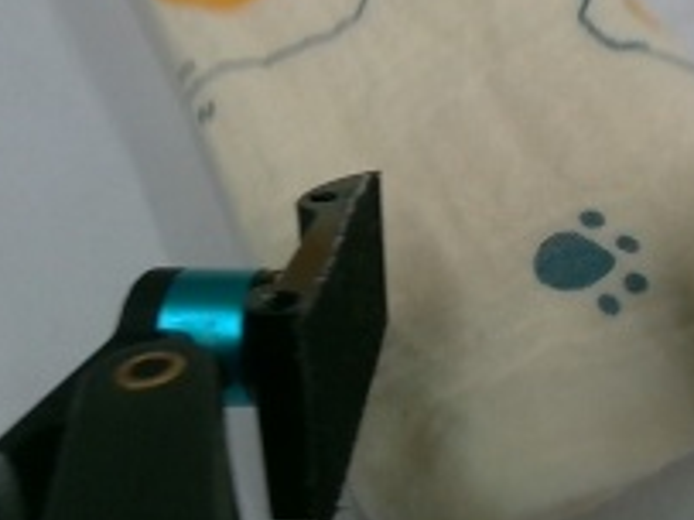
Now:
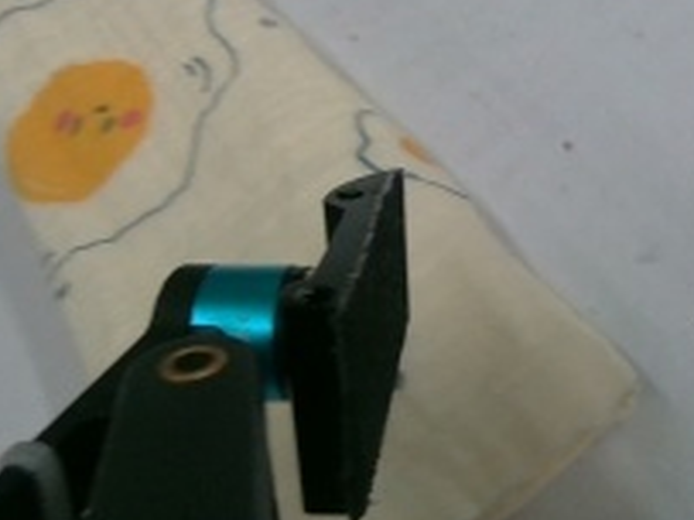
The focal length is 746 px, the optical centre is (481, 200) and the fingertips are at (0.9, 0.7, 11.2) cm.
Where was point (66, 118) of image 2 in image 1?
out of view
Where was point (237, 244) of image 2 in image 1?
[431, 101]
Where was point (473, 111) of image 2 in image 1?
out of view
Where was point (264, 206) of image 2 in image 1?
[465, 60]
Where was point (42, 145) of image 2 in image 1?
out of view
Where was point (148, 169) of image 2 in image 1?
out of view
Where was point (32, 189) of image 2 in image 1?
out of view
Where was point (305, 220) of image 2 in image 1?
[520, 88]
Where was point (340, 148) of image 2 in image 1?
[556, 3]
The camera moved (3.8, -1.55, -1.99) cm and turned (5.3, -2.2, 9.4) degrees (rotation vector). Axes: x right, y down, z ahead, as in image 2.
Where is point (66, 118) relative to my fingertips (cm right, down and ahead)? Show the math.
Same point in image 1: out of view, so can't triangulate
Estimated depth ≈ 16.3 cm
Right of the camera = (x − centre x) × depth ÷ focal length = (66 − 481) × 16.3 ÷ 746 = -9.1 cm
Down from the camera = (y − centre y) × depth ÷ focal length = (118 − 200) × 16.3 ÷ 746 = -1.8 cm
Offset = (right, down, depth) − fingertips = (-9.1, -1.8, 16.3) − (0.9, 0.7, 11.2) = (-10.0, -2.5, 5.1) cm
Between the fingers? no
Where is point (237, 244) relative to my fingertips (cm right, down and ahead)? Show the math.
Same point in image 1: (431, 101)
Lens distortion: small
Corrected for the turn = (431, 101) rotated by (-5.3, 2.2, -9.4) degrees = (450, 177)
Shift in x = 450 − 237 = 213 px
Pixels from centre = 450 − 481 = -31 px
Depth = (focal length × move right − pixels from centre × move ahead) ÷ shift = (746 × 3.8 − (-31) × (-1.99)) ÷ 213 = (2834.8 − 61.69) ÷ 213 = 2773.11 ÷ 213 = 13.0 cm
Right of the camera = (x − centre x) × depth ÷ focal length = (237 − 481) × 13.0 ÷ 746 = -4.3 cm
Down from the camera = (y − centre y) × depth ÷ focal length = (244 − 200) × 13.0 ÷ 746 = 0.8 cm
Offset = (right, down, depth) − fingertips = (-4.3, 0.8, 13.0) − (0.9, 0.7, 11.2) = (-5.2, 0.1, 1.8) cm
Between the fingers? no
